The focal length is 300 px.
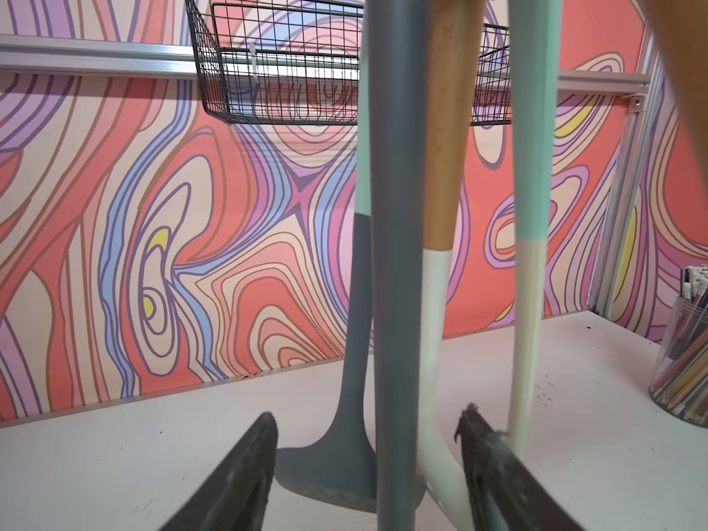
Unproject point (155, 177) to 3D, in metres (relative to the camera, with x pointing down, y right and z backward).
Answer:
(-0.121, -0.291, -0.448)

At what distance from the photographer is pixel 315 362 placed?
1.895ft

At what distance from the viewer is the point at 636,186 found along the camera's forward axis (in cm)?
61.0

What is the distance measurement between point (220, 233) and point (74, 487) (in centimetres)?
33.4

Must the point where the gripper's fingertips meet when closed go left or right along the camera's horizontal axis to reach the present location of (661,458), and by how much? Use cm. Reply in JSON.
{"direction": "right", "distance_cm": 37.1}

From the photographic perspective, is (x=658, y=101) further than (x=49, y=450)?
Yes

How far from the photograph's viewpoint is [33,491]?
36.0 centimetres

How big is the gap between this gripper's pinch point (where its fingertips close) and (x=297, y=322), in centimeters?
47.8

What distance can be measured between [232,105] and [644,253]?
85.0 centimetres

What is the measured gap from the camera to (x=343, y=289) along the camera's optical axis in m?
0.568

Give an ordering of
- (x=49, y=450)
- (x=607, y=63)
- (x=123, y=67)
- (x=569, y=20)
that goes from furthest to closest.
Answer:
1. (x=607, y=63)
2. (x=569, y=20)
3. (x=49, y=450)
4. (x=123, y=67)

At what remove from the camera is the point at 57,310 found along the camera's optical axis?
0.461 meters

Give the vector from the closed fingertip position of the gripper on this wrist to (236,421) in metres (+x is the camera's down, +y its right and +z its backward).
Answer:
(0.160, -0.172, -0.340)

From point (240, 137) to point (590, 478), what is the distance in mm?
622

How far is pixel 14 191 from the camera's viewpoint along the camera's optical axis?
0.413 m

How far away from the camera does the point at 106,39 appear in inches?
15.44

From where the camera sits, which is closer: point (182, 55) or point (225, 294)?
point (182, 55)

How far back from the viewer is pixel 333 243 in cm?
54.3

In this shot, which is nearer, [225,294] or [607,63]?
[225,294]

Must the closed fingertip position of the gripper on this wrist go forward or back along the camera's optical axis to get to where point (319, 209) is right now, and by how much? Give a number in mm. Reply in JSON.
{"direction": "forward", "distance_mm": 426}

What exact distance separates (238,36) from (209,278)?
1.108 feet

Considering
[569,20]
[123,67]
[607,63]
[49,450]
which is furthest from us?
[607,63]

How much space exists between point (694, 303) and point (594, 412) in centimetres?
18.6

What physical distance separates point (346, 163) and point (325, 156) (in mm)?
38

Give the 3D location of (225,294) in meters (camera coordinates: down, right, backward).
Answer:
(0.046, -0.217, -0.515)

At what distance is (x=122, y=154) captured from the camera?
432mm

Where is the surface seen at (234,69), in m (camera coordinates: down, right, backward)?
(-0.246, -0.160, -0.403)
